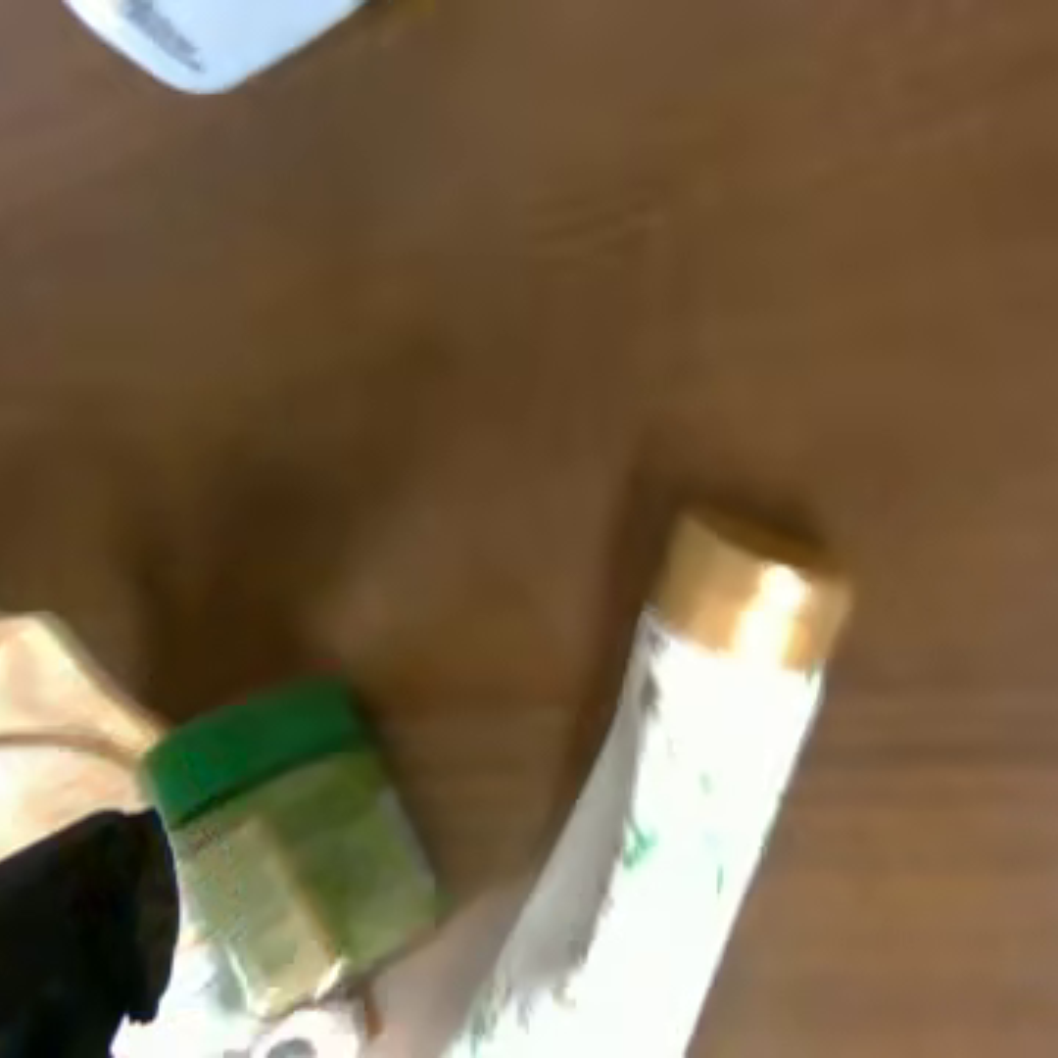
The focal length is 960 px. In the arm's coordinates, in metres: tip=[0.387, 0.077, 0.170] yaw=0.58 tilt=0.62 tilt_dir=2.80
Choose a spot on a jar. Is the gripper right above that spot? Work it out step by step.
Jar: pixel (307, 877)
Going straight down, the gripper lands at: (878, 690)
Offset right in the image: about -0.142 m
Offset up in the image: about -0.051 m
Image right, in the arm's axes = (cos(yaw), sin(yaw)) = (cos(0.58), sin(0.58)) = (0.836, 0.548)
Image up, in the arm's axes = (-sin(yaw), cos(yaw)) = (-0.548, 0.836)
Move = offset right * image right + offset up * image up = -0.142 * (0.836, 0.548) + (-0.051) * (-0.548, 0.836) = (-0.091, -0.120) m
New position = tip + move = (0.387, 0.077) + (-0.091, -0.120) = (0.296, -0.043) m
Distance to move = sqrt((-0.091)^2 + (-0.120)^2) = 0.151 m
Lined up (within 0.02 m)? 0.151 >= 0.02, so no
